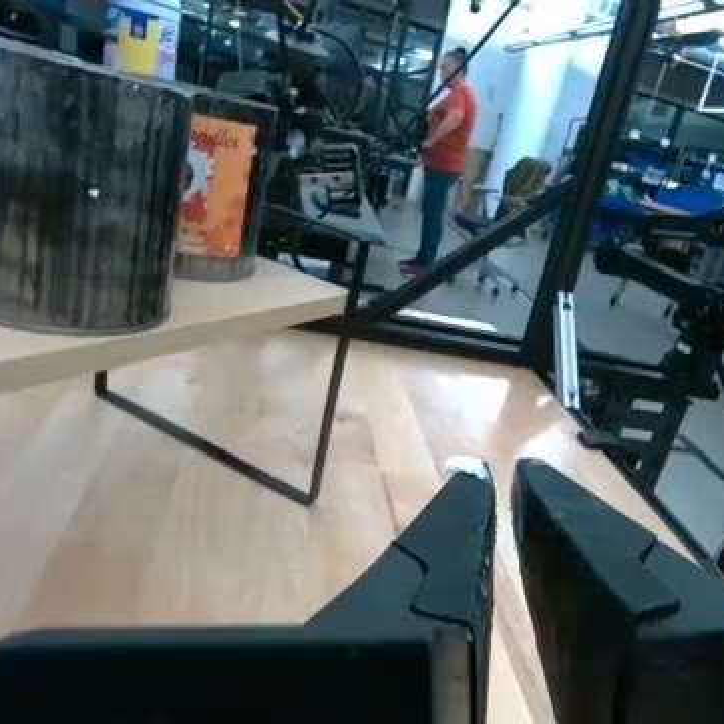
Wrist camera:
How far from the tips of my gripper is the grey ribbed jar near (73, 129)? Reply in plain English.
The separation between the fingertips and the grey ribbed jar near (73, 129) measures 18.0 centimetres.
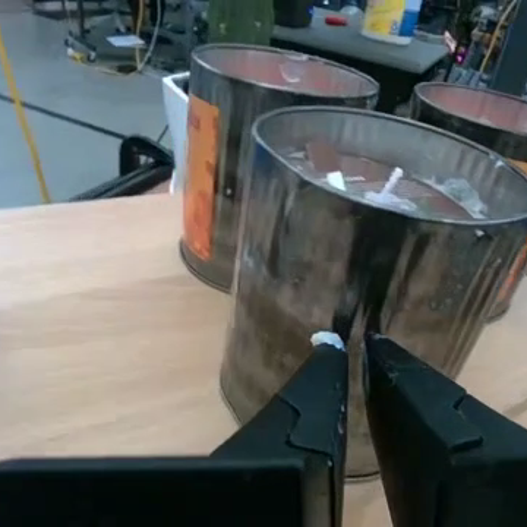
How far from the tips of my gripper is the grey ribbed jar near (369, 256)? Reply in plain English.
The separation between the fingertips and the grey ribbed jar near (369, 256) measures 2.4 centimetres.
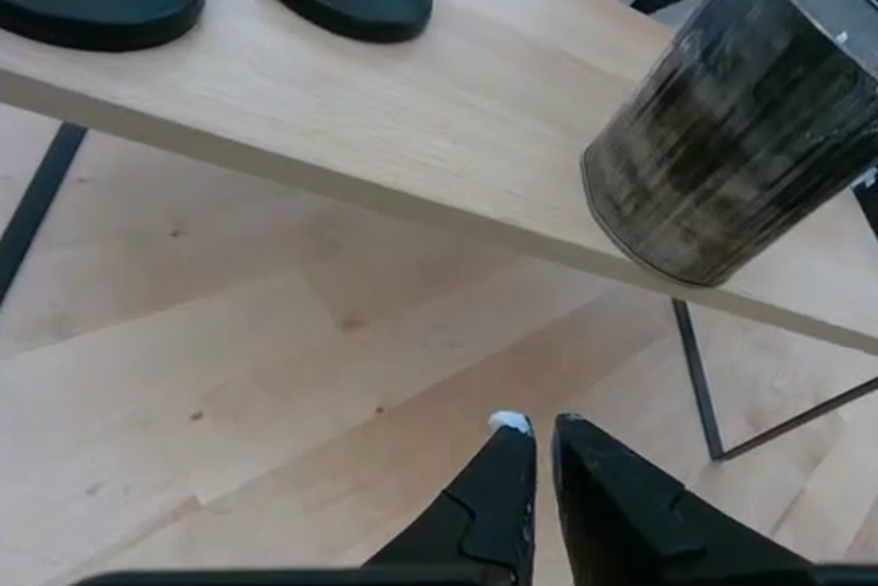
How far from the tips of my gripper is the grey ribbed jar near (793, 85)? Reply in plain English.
The separation between the fingertips and the grey ribbed jar near (793, 85) measures 12.7 centimetres.
